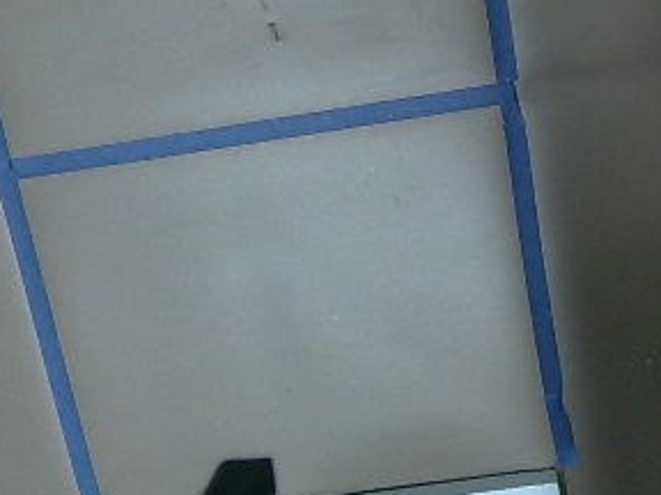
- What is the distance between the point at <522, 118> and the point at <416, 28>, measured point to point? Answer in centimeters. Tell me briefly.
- From the point at <522, 118> to the point at <416, 28> it is 6.3 centimeters.
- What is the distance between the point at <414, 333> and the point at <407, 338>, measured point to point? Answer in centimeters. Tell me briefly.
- From the point at <414, 333> to the point at <407, 338> it is 0.4 centimeters.
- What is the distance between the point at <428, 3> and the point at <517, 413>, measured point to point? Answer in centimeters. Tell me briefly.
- From the point at <428, 3> to the point at <517, 413> it is 20.3 centimeters.
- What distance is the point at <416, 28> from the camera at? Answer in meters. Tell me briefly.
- Relative to the camera, the point at <416, 28> sits at a depth of 0.475 meters.
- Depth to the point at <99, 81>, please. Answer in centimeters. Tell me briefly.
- In this image, the depth of the point at <99, 81> is roughly 50.7 centimeters.
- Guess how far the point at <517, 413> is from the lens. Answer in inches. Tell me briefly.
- The camera sees the point at <517, 413> at a depth of 20.7 inches.
